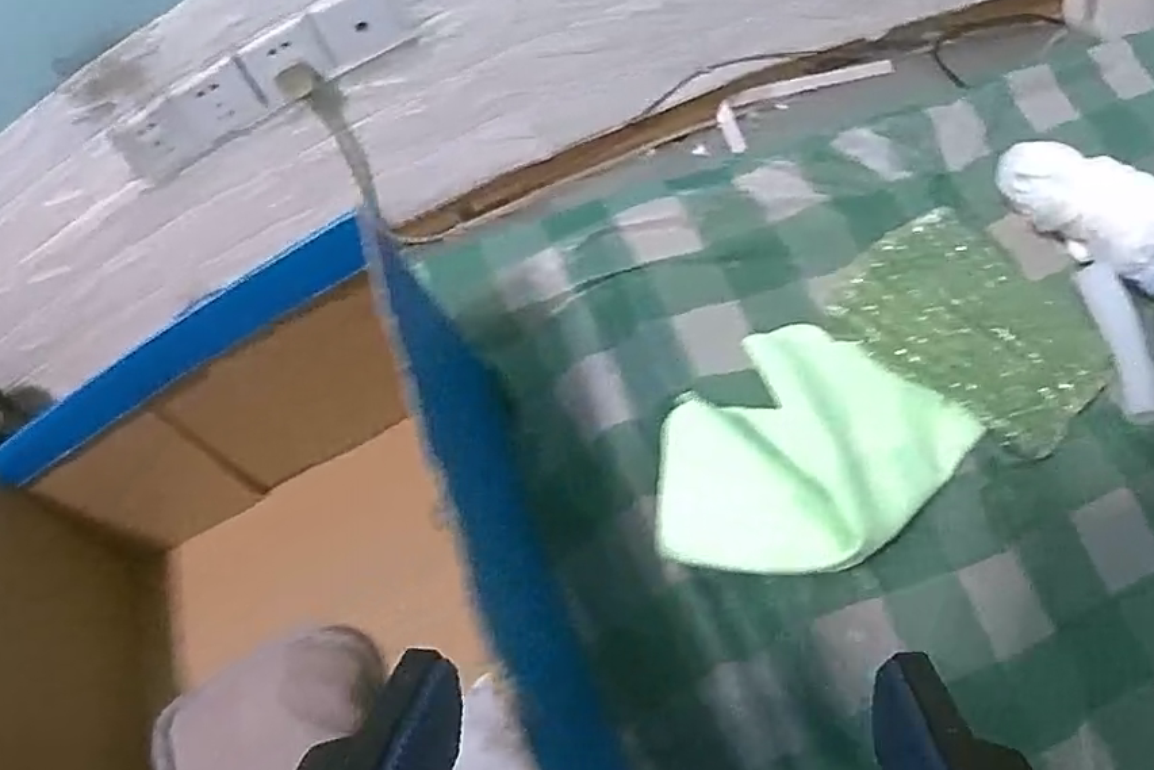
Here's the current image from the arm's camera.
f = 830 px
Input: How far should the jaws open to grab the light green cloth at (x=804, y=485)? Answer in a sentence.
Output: The true width of the light green cloth at (x=804, y=485) is 8.6 centimetres.
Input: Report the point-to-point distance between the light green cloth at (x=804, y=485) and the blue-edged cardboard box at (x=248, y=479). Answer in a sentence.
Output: The Euclidean distance from the light green cloth at (x=804, y=485) to the blue-edged cardboard box at (x=248, y=479) measures 25.3 centimetres.
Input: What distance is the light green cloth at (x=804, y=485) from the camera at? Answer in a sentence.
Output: Relative to the camera, the light green cloth at (x=804, y=485) sits at a depth of 27.3 centimetres.
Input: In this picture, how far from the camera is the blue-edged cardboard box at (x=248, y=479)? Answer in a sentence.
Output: The distance from the camera to the blue-edged cardboard box at (x=248, y=479) is 35.3 centimetres.
